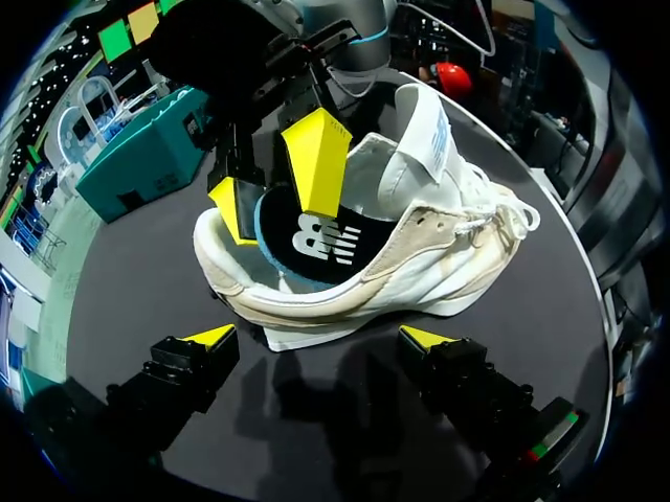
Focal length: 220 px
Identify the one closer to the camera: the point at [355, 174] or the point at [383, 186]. point at [383, 186]
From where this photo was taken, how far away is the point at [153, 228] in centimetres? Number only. 28.7
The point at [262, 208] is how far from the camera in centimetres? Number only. 9.4
